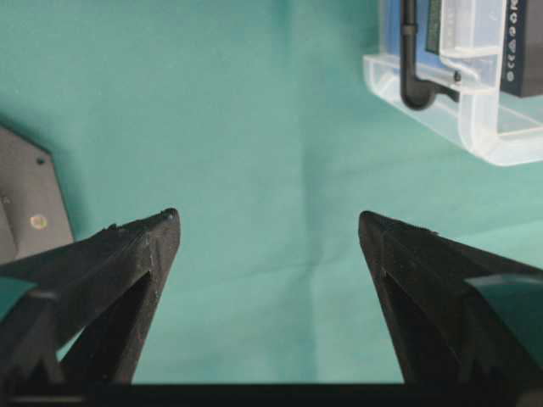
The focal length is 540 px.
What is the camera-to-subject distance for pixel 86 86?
14.83 inches

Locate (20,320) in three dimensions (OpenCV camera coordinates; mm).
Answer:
(-41, 20, 91)

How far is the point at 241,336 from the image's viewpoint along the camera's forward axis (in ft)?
1.596

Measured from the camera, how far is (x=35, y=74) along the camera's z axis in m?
0.367

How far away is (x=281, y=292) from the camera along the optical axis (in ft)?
1.566

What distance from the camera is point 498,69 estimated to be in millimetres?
259

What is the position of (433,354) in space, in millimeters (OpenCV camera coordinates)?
(40, 36, 126)

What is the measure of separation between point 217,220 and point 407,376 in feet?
1.054

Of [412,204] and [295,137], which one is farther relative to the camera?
[412,204]

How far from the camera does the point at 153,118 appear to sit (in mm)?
395

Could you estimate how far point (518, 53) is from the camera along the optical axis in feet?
1.033

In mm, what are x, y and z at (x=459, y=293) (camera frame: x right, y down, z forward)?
(34, 17, 94)

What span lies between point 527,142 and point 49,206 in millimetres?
320

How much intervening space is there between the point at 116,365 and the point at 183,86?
0.292 metres

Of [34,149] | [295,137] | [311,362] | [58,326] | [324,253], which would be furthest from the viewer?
[311,362]

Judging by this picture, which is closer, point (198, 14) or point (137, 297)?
point (137, 297)

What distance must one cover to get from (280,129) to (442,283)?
0.327 metres

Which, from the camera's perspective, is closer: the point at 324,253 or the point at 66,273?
the point at 66,273

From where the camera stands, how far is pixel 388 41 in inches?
15.67

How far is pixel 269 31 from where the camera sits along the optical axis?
390 mm

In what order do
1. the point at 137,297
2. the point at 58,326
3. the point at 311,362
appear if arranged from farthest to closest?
the point at 311,362 → the point at 137,297 → the point at 58,326

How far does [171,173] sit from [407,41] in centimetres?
19.7
